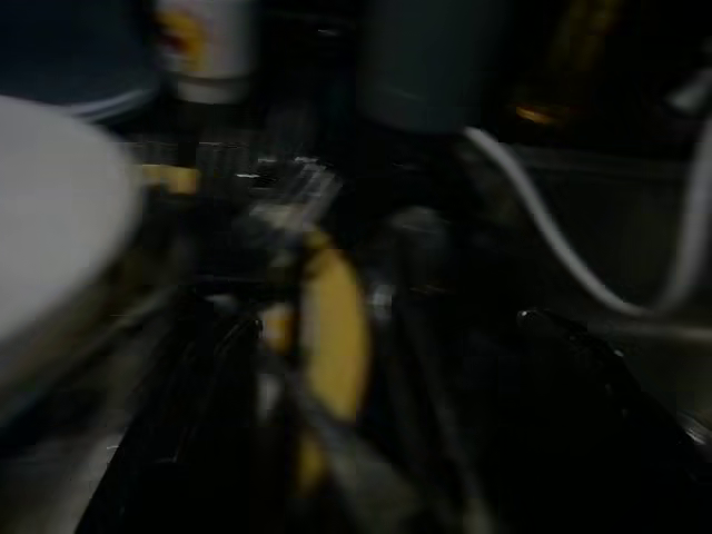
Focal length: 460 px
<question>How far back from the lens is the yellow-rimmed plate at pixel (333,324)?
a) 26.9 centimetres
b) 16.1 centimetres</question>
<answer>b) 16.1 centimetres</answer>
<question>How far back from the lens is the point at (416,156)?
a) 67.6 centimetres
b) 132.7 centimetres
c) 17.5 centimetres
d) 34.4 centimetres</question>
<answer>d) 34.4 centimetres</answer>
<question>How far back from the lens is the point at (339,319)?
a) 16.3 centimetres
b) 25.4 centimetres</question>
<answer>a) 16.3 centimetres</answer>
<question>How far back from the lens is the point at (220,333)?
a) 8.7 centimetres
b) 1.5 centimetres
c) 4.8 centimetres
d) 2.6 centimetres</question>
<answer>a) 8.7 centimetres</answer>
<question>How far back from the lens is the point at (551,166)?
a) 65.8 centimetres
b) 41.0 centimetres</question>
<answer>b) 41.0 centimetres</answer>
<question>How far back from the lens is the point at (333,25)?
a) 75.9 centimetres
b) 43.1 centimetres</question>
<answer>b) 43.1 centimetres</answer>
